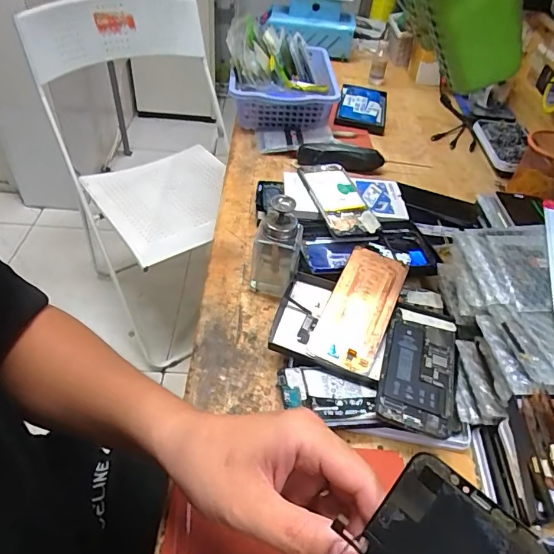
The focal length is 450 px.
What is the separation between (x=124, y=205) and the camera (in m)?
1.102

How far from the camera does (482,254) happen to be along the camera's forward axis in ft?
1.479

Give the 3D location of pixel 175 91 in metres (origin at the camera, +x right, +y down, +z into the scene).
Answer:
(-0.471, -0.858, 2.062)

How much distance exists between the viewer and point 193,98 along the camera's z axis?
6.752 ft

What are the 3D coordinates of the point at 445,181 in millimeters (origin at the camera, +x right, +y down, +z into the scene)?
(290, -165, 768)

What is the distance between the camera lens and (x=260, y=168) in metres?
0.747

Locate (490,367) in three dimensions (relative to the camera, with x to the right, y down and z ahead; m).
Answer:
(0.206, 0.087, 0.431)

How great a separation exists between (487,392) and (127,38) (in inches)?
41.50

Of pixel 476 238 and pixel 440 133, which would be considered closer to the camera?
pixel 476 238

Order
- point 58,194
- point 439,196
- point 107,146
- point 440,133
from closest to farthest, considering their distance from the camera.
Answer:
point 439,196 < point 440,133 < point 58,194 < point 107,146

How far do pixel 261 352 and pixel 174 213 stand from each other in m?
0.688

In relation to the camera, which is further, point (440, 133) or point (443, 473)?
point (440, 133)

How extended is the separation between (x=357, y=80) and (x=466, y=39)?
2.425 ft

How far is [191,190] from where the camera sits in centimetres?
114.5

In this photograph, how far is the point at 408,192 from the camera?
0.749 metres

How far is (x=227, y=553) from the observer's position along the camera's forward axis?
1.126 feet

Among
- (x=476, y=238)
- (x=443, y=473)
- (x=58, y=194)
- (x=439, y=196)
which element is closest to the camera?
(x=443, y=473)

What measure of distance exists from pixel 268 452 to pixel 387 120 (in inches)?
32.08

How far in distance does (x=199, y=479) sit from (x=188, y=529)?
0.460 feet

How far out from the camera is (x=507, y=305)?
420mm

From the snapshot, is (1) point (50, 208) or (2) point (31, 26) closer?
(2) point (31, 26)

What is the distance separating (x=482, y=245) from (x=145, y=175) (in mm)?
930

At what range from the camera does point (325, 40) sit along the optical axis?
1.048 m
